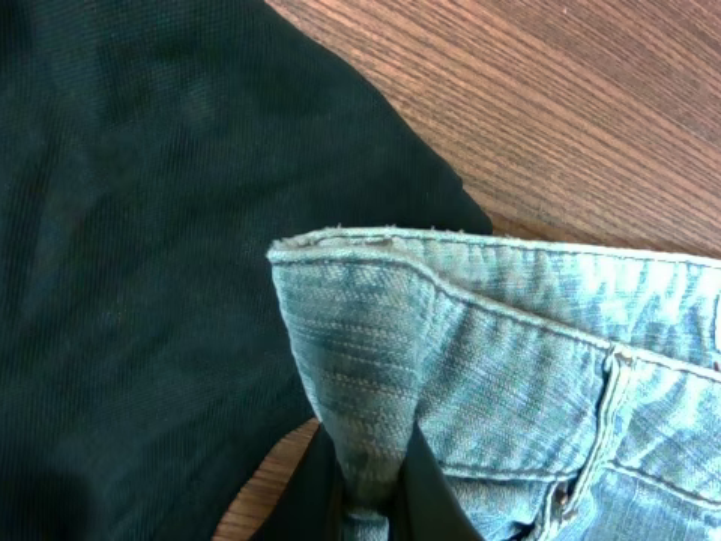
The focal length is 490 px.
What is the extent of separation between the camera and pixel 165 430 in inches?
5.09

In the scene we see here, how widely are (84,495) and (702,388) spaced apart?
8.00 inches

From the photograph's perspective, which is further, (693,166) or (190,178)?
(693,166)

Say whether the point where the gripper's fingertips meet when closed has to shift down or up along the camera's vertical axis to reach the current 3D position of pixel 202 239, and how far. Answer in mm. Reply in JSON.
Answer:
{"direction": "up", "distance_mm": 42}

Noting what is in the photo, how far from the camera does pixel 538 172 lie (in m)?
0.146

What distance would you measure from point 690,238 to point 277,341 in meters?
0.142

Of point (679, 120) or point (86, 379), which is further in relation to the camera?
point (679, 120)

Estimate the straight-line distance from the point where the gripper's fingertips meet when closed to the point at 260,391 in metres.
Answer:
0.049

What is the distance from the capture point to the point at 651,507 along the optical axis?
17.6 centimetres

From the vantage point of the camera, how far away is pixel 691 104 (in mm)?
154

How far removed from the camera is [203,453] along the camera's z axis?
5.25 inches

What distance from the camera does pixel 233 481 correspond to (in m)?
0.138

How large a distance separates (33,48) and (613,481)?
21.2cm

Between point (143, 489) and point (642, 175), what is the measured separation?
17.6 cm

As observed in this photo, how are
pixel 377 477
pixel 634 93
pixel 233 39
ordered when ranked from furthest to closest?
pixel 634 93 → pixel 233 39 → pixel 377 477

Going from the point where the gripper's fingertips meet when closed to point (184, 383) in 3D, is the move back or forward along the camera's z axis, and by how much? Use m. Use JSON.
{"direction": "forward", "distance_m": 0.033}

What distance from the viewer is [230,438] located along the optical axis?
0.135 meters

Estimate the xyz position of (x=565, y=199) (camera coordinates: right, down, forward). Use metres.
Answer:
(0.064, -0.022, 0.149)

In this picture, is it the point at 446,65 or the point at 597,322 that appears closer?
the point at 446,65

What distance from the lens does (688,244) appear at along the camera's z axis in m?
0.163

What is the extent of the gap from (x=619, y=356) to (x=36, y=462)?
0.174 metres

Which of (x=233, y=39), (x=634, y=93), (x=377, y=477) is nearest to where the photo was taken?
(x=377, y=477)

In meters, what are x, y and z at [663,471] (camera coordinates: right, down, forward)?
(0.112, 0.074, 0.175)

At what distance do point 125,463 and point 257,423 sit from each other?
3.5 centimetres

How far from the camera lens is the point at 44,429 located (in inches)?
4.77

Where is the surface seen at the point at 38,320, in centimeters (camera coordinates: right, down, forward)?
(-7.6, 1.2, 11.7)

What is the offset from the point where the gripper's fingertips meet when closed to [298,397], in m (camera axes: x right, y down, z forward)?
(-0.019, 0.002, 0.043)
